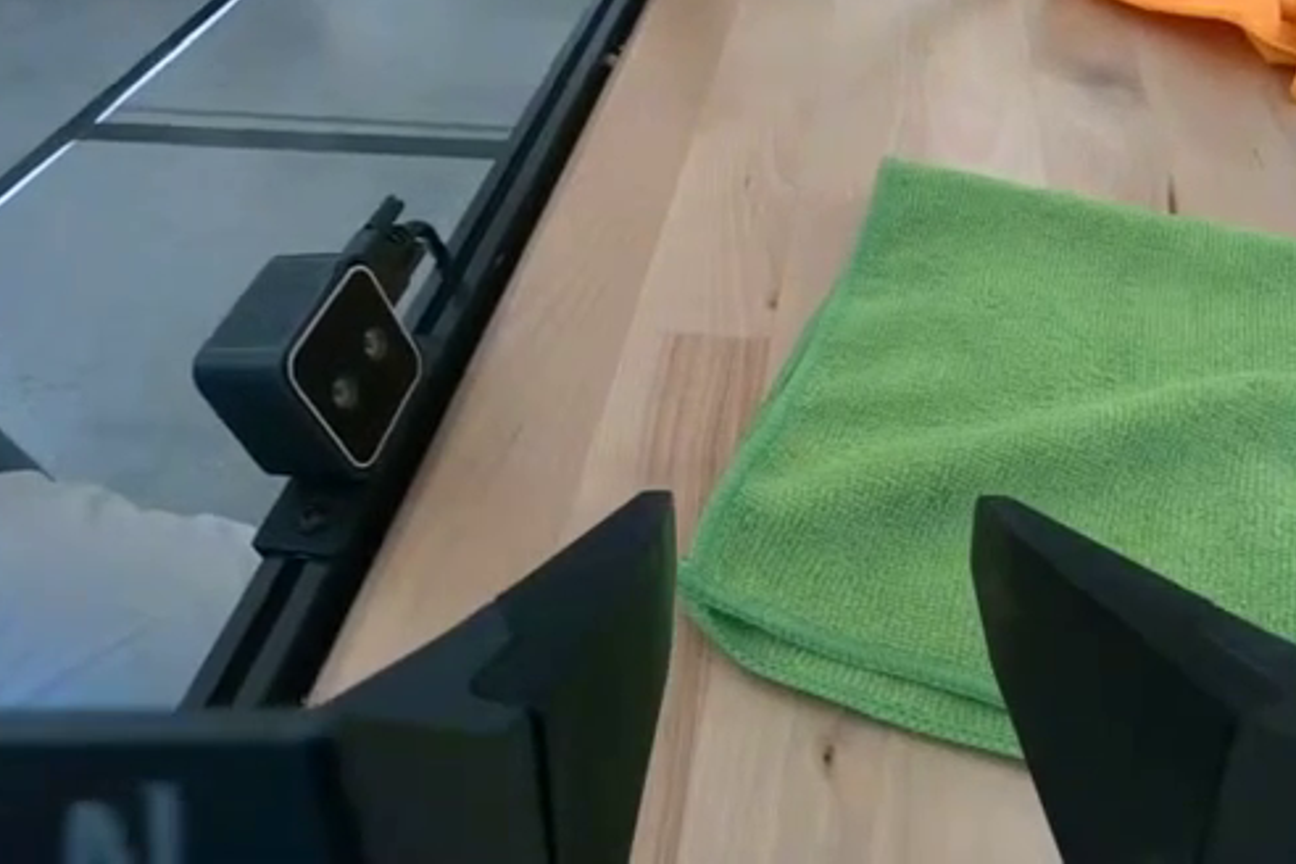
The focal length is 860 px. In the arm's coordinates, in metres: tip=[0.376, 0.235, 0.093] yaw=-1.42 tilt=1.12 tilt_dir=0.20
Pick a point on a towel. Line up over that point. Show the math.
Towel: pixel (1236, 472)
Where the gripper would land: (857, 794)
Error right in the picture ≈ 0.106 m
Error up in the picture ≈ 0.079 m
Picture right, in the arm's axes = (cos(yaw), sin(yaw)) = (cos(-1.42), sin(-1.42)) = (0.150, -0.989)
Picture up, in the arm's axes = (-sin(yaw), cos(yaw)) = (0.989, 0.150)
Move = error right × picture right + error up × picture up = 0.106 × (0.150, -0.989) + 0.079 × (0.989, 0.150) = (0.094, -0.093) m
Target = tip + move = (0.376, 0.235) + (0.094, -0.093) = (0.470, 0.142) m
Distance to move = √(0.094² + (-0.093)²) = 0.132 m
Lined up to begin with (within 0.02 m)? 0.132 ≥ 0.02, so no
